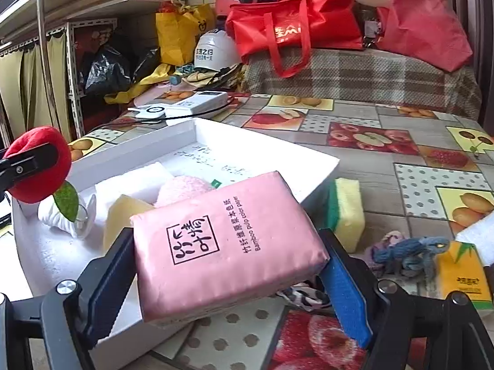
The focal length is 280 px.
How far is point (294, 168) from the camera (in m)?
0.32
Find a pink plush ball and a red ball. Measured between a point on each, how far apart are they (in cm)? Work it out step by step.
Pink plush ball: pixel (181, 187), depth ≈ 23.9 cm
Red ball: pixel (40, 185), depth ≈ 17.3 cm
Difference in the image plane ≈ 10.1 cm
Depth difference = 23.9 - 17.3 = 6.6 cm
Total distance = sqrt(difference in the image plane^2 + depth difference^2) = sqrt(10.1^2 + 6.6^2) = 12.1 cm
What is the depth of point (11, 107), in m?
1.30
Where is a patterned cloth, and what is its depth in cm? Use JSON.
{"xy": [344, 74], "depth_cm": 69.7}
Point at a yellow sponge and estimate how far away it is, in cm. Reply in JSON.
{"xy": [344, 209], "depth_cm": 20.5}
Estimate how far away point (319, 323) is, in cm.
15.5
